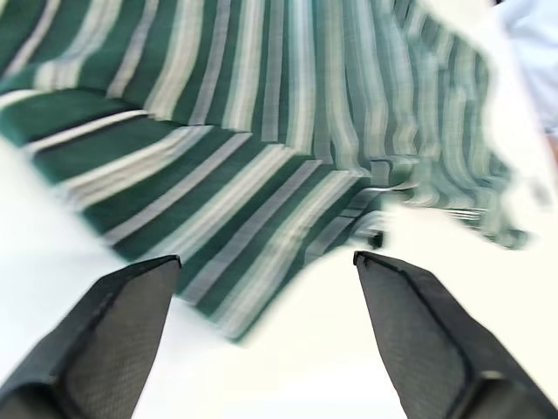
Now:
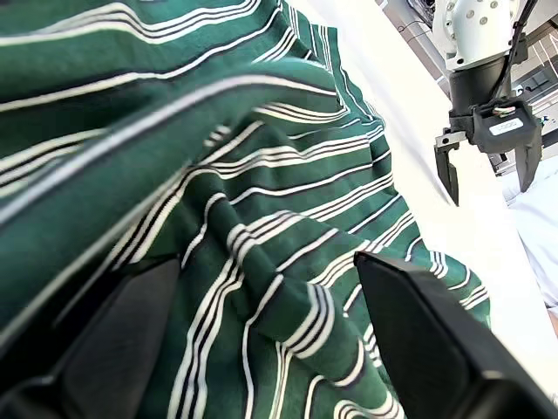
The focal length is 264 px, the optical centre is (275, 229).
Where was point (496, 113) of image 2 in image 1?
out of view
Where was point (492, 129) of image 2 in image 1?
out of view
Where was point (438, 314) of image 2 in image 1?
on the gripper
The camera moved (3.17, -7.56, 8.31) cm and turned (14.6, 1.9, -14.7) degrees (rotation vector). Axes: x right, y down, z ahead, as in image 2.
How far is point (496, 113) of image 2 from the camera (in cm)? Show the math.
Same point in image 1: out of view, so can't triangulate
Estimated depth ≈ 27.1 cm
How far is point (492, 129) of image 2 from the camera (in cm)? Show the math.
Same point in image 1: out of view, so can't triangulate
Estimated depth ≈ 26.8 cm
